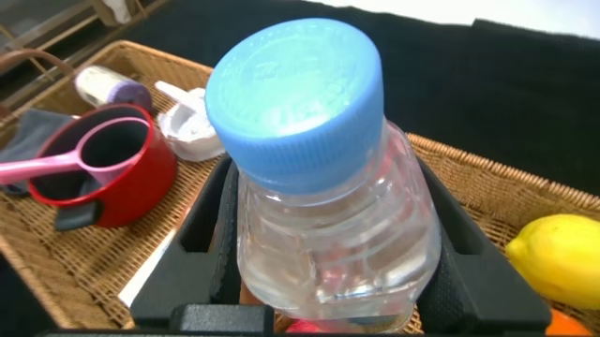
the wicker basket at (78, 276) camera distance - 331 millimetres.
